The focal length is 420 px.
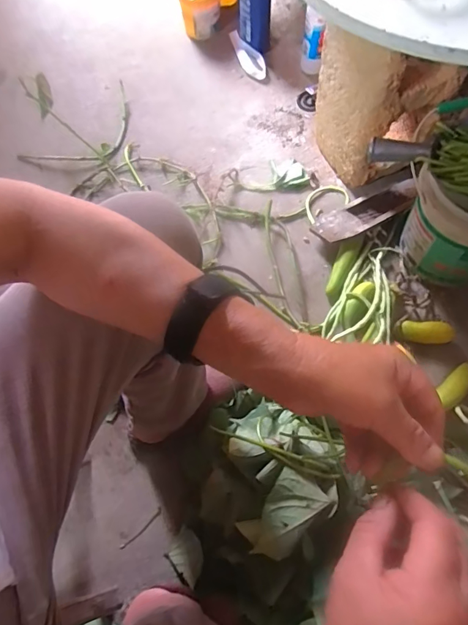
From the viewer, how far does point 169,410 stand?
574 mm

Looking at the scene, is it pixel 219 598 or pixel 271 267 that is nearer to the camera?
pixel 219 598

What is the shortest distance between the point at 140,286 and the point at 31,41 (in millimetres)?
1237

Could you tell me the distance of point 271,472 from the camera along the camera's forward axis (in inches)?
22.08

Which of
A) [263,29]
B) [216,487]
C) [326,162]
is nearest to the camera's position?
[216,487]

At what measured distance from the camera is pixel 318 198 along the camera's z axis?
0.897 m

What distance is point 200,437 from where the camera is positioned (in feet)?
2.177

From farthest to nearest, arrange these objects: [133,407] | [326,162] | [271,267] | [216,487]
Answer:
[326,162]
[271,267]
[216,487]
[133,407]

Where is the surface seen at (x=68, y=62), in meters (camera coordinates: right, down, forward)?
(-0.437, -0.658, 1.091)

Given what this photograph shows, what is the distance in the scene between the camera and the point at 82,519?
25.62 inches

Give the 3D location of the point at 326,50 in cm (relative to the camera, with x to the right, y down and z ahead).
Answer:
(16.8, -47.6, 76.0)

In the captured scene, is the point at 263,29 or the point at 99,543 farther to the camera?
the point at 263,29

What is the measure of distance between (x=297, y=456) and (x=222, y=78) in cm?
93.1

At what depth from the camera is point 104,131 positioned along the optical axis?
966 millimetres

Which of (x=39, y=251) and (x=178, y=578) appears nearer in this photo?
(x=39, y=251)

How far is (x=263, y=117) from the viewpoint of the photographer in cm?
99.2

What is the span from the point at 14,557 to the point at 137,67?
3.761 feet

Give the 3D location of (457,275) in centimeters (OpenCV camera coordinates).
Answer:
(38.9, -6.4, 73.3)

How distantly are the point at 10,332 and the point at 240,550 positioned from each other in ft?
1.450

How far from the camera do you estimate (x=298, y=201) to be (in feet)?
2.916

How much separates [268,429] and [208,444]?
10.1 centimetres

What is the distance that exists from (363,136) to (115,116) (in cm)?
59.0

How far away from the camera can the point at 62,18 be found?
113.9 cm
